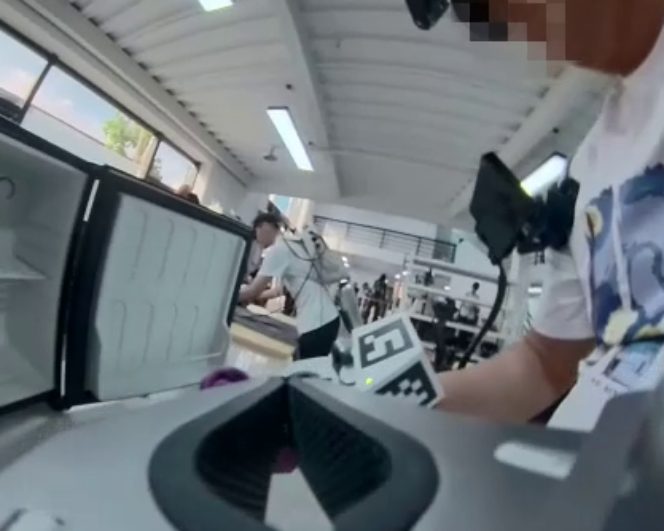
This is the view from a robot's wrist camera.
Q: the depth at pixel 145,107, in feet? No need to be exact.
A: 6 feet
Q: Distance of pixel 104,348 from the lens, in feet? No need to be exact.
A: 1 foot
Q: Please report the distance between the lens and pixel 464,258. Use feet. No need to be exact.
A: 13 feet
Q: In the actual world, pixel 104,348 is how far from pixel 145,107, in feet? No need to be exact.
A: 10 feet
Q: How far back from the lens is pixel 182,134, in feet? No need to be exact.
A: 8 feet
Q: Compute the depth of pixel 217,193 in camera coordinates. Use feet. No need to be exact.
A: 11 feet
